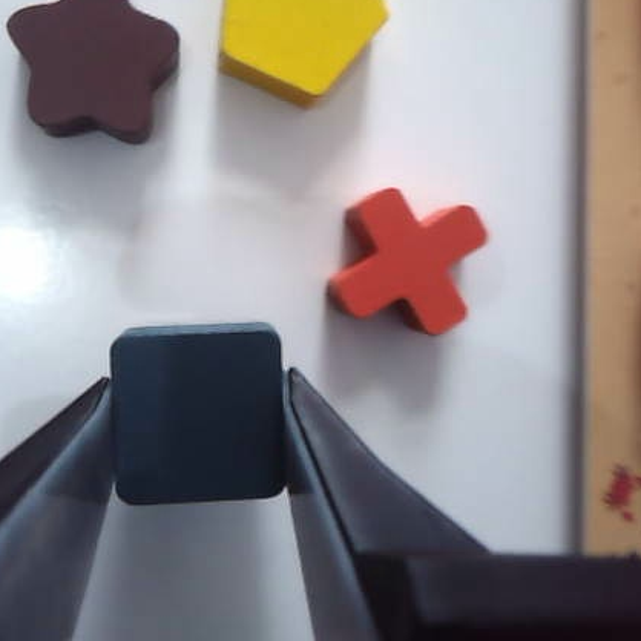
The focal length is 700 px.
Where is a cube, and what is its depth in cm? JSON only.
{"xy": [198, 413], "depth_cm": 11.1}
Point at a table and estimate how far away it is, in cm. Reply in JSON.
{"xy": [203, 227], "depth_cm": 16.0}
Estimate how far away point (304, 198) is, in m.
0.163
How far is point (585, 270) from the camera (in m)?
0.165
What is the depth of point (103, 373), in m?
0.158
